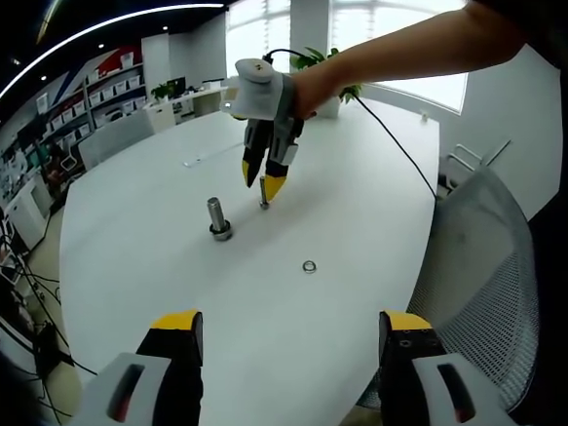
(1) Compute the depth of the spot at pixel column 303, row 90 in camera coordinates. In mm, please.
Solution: Looks like 225 millimeters.
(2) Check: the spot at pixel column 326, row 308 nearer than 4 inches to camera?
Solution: No
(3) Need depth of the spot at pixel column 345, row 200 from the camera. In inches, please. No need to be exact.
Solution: The depth is 15 inches.
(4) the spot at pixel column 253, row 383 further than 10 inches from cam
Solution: No
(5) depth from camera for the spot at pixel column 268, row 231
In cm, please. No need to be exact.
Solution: Roughly 32 centimeters from the viewpoint.
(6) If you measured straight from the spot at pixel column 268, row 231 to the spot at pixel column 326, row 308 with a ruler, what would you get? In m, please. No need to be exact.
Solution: 0.15 meters or so.
